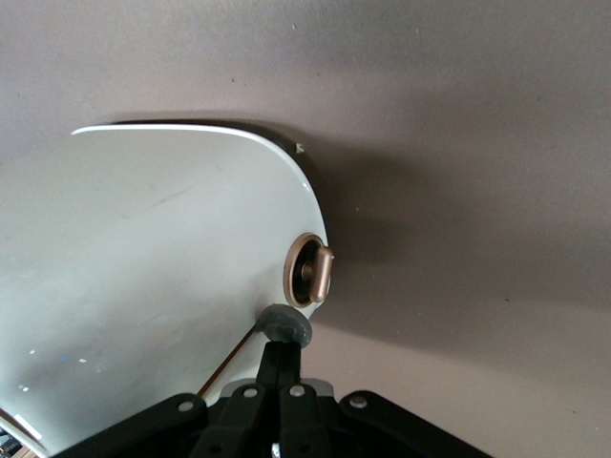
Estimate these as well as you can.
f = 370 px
What's the z-distance of the copper-coloured round dial from the camera in cm? It may not be in the frame, in which case answer "unknown". -> 19.4
How distant is point (140, 59) from point (574, 237) in cm? -> 26.1
Depth-wise, point (183, 97) or point (149, 179): which comes first? -> point (149, 179)
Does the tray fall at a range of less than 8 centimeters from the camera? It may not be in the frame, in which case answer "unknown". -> unknown
